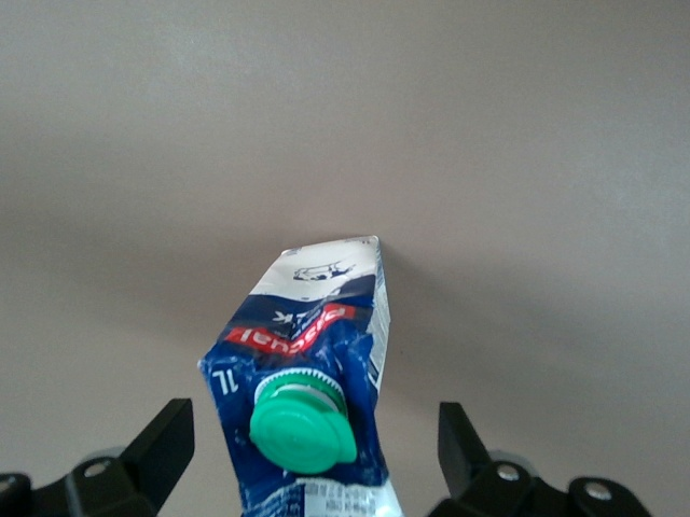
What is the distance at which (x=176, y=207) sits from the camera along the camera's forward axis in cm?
31.7

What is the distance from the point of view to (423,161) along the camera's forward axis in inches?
11.79

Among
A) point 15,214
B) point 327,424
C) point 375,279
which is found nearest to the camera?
point 327,424

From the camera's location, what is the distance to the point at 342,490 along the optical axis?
0.450ft

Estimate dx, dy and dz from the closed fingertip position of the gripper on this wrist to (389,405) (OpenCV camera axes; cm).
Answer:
(4.5, 6.0, 18.0)

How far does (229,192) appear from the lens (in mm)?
312

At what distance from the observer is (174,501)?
378 mm

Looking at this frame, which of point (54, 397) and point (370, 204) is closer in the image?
point (370, 204)

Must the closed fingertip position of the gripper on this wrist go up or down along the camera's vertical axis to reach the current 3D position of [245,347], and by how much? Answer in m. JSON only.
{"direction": "up", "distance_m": 0.029}

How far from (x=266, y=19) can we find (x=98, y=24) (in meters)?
0.12

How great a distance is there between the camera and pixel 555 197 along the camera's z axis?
0.30 meters

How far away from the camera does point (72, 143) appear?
0.31 meters

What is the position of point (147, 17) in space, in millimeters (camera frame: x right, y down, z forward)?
(-140, -169, 288)

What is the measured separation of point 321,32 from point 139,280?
0.23 m

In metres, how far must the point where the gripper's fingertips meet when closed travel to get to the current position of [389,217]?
0.18

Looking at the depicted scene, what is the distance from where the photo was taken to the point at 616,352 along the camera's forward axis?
32.3 cm

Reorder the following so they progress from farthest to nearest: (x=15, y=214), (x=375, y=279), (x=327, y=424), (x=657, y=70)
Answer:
1. (x=15, y=214)
2. (x=657, y=70)
3. (x=375, y=279)
4. (x=327, y=424)

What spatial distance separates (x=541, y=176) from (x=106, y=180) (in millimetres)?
323

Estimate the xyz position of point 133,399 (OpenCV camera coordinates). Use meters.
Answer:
(-0.185, 0.120, 0.356)

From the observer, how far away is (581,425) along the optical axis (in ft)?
1.11

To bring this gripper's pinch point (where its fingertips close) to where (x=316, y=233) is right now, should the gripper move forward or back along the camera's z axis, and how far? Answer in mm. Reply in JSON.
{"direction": "forward", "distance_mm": 151}

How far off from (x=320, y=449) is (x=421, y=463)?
263 millimetres

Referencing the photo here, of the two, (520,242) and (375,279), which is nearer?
(375,279)

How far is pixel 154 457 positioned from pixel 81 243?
0.881 feet

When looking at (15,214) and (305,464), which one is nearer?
(305,464)

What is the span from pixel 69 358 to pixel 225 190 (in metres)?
0.20

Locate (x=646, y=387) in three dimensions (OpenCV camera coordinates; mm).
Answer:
(237, 101, 328)
